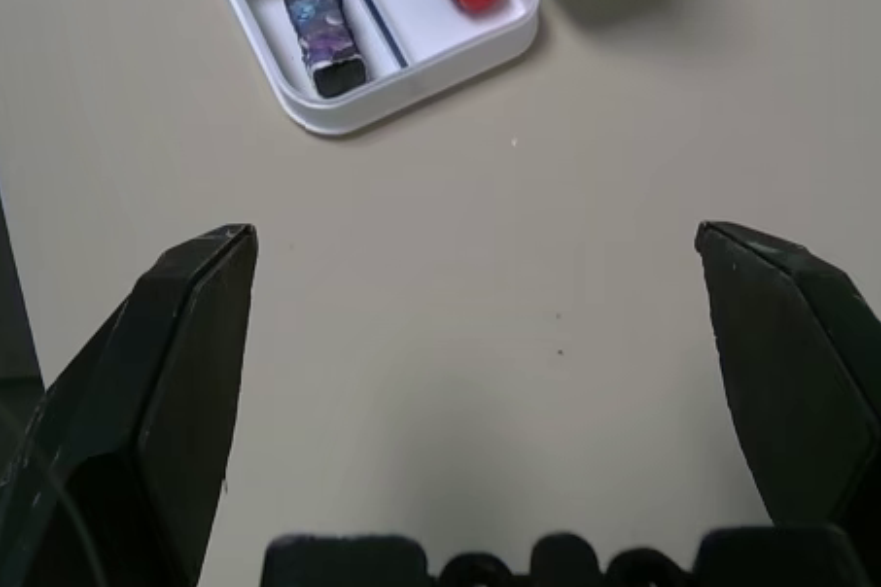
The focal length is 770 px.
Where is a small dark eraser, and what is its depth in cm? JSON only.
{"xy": [337, 70], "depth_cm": 22.8}
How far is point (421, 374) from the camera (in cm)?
20.3
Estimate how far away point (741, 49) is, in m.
0.232
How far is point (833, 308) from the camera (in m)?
0.090
